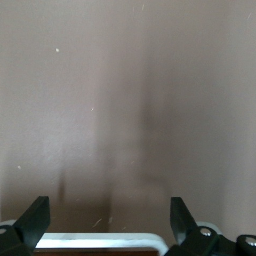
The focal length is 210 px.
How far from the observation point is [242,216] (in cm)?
34.7

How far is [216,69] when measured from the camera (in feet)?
1.088

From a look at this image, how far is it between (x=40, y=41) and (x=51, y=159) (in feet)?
0.585

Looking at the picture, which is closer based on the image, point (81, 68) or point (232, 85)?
point (81, 68)

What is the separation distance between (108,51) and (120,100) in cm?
7.6

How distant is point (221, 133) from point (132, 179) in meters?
0.161

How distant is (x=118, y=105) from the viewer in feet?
1.046

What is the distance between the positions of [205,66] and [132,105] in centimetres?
13.1

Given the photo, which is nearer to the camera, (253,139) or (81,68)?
(81,68)

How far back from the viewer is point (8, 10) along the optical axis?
0.295 m

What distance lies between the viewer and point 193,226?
11.4cm

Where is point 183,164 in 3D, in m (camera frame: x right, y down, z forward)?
(0.089, 0.058, 0.333)

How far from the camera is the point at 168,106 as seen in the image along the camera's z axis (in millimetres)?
327

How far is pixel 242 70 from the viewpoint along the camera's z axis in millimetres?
336

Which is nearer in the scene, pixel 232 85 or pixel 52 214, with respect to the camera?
pixel 52 214

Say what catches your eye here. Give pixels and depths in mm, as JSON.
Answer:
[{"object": "handle", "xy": [100, 240], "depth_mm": 200}]

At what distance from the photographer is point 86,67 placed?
311 millimetres

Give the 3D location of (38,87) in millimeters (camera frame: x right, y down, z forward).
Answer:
(-135, -62, 305)
